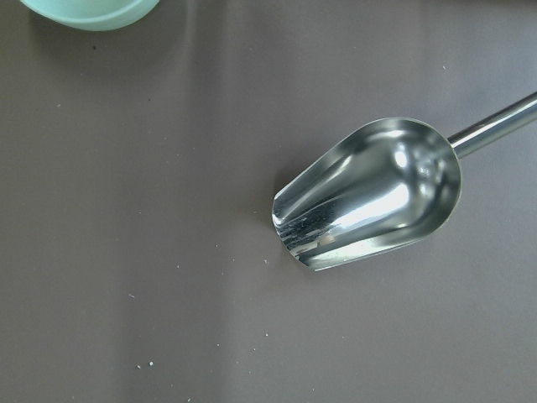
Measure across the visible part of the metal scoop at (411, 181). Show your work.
True size ≈ 9.3 cm
Edge pixels: (392, 118), (428, 234)
Size in pixels = √((428 - 392)² + (234 - 118)²) = 121 px
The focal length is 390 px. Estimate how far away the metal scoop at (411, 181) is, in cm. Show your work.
Distance = focal length · true size / size in pixels = 390 · 9.3 / 121 = 30.0 cm
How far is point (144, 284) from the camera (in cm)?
33.3
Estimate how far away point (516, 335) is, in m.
0.331
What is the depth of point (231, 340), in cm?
33.2
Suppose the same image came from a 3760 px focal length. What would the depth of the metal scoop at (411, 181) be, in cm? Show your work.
Distance = focal length · true size / size in pixels = 3760 · 9.3 / 121 = 289.0 cm
